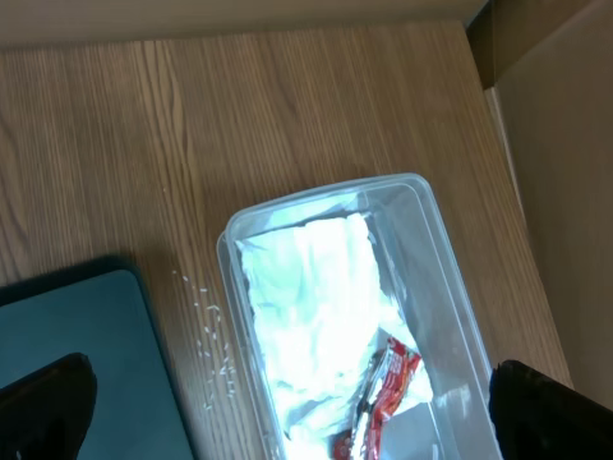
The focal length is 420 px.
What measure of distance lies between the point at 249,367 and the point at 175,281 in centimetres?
10.9

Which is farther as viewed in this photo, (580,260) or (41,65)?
(580,260)

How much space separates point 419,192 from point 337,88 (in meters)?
0.19

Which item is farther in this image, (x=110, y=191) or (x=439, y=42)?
(x=439, y=42)

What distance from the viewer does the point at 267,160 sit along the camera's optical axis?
44.8 cm

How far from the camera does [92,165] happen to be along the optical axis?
0.40 meters

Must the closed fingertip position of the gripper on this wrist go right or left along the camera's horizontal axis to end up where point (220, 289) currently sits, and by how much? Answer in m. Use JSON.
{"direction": "left", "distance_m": 0.082}

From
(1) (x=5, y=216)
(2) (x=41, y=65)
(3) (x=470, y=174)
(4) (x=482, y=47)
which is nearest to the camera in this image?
(1) (x=5, y=216)

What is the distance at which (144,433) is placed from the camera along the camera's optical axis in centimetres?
36.3

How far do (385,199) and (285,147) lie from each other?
126 mm

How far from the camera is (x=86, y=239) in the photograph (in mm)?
385

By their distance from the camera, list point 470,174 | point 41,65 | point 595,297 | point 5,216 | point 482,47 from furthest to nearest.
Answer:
point 482,47 > point 470,174 > point 595,297 > point 41,65 > point 5,216

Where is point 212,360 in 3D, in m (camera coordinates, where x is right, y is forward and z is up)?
(-0.090, 0.394, -0.125)

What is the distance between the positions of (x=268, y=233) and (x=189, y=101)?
6.63 inches

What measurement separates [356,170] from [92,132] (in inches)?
11.01

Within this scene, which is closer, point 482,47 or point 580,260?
point 580,260

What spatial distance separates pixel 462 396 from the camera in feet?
1.26

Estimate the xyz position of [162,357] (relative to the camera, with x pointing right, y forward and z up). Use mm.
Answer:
(-134, 380, -118)

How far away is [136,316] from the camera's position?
380 millimetres

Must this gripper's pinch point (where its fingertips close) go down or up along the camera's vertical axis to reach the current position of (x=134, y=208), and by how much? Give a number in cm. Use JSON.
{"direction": "up", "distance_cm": 5.5}

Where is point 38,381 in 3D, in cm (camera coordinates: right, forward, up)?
(-5.0, 7.5, -2.8)

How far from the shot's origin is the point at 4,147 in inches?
15.02

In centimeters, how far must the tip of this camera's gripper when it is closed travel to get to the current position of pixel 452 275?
29.4

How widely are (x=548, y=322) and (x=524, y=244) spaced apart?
0.317 feet

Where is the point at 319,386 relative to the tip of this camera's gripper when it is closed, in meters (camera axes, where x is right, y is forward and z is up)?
(0.016, 0.289, -0.111)

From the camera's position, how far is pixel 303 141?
18.21 inches

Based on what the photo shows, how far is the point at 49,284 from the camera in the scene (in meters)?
0.36
